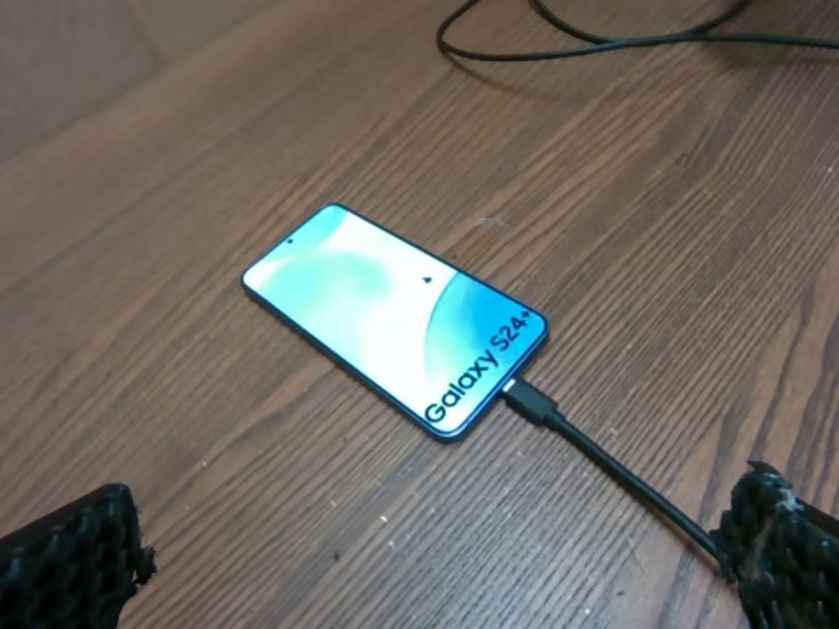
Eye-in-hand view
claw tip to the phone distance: 17cm
